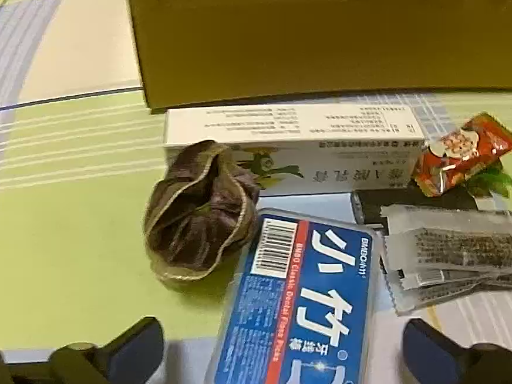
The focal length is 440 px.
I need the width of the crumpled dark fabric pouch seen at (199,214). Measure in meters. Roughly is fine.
0.04 meters
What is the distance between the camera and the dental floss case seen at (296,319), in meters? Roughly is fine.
0.15 meters
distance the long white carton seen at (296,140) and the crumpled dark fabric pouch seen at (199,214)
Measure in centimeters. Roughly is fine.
6 centimeters
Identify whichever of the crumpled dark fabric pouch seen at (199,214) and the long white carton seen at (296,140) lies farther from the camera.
the long white carton
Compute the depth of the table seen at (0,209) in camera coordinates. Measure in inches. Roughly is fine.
8 inches
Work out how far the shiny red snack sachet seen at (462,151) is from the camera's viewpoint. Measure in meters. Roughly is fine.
0.23 meters
